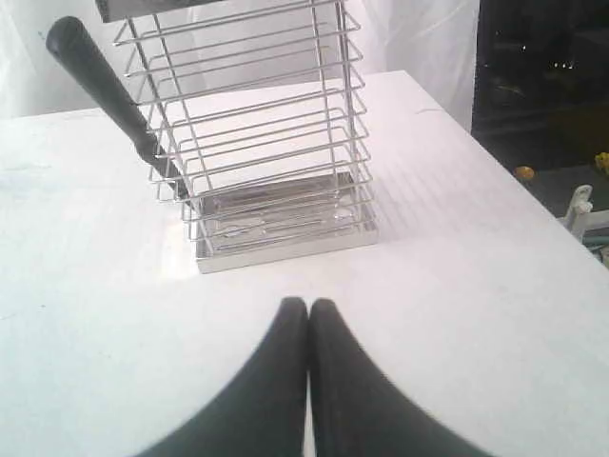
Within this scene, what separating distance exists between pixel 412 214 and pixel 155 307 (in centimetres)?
22.5

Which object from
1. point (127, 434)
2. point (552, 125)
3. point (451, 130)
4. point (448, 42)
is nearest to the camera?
point (127, 434)

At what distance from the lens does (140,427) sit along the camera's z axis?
27.7cm

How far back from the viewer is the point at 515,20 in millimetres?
1731

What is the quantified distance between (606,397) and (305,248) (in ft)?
0.72

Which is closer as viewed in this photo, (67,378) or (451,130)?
(67,378)

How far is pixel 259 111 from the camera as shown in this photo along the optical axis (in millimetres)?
630

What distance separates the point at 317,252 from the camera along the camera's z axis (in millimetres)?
384

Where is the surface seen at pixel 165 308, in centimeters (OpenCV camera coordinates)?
(-10.3, 7.4, 35.1)

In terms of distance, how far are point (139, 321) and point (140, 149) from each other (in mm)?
125

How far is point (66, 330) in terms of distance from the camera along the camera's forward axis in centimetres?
34.5

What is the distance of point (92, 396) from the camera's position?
29.8 cm

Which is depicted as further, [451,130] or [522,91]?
[522,91]

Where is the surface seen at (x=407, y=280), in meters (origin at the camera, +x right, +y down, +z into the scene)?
(0.077, 0.053, 0.348)

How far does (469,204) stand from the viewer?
0.41 meters

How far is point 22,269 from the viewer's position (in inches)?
16.06

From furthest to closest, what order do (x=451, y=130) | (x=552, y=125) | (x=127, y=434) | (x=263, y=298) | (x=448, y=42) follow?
(x=552, y=125) > (x=448, y=42) > (x=451, y=130) > (x=263, y=298) > (x=127, y=434)

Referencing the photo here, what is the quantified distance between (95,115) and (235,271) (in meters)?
0.42

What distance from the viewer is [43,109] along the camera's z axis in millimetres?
741

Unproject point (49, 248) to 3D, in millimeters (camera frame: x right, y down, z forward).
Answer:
(-230, 35, 429)

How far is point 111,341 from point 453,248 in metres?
0.26

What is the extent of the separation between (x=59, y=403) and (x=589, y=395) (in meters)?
0.31
